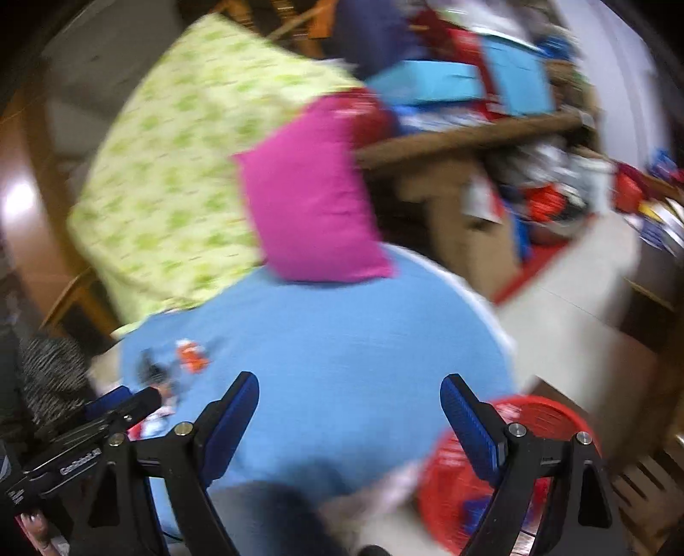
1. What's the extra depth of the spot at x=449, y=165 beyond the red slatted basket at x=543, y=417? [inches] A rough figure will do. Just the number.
11
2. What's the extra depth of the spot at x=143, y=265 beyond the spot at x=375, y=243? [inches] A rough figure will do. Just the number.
16
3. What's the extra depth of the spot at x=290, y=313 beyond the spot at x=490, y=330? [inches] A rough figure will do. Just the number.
8
